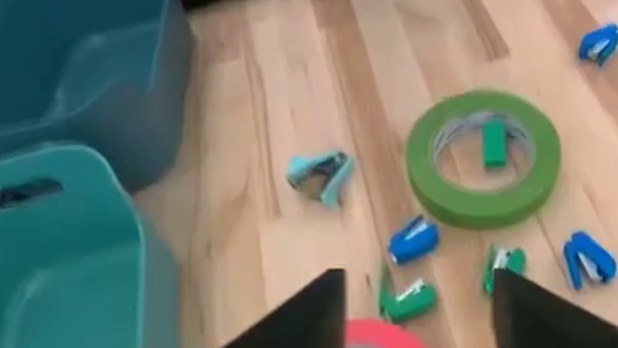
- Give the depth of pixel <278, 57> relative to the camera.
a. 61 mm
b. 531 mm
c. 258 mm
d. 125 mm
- b.
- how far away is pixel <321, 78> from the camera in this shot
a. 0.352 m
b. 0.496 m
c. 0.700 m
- b.
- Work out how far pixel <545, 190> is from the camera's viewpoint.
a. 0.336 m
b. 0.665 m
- a.
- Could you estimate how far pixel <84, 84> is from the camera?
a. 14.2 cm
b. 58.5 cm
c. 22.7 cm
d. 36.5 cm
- b.
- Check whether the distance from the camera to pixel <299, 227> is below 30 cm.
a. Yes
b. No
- b.
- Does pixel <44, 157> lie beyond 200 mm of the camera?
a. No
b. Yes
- b.
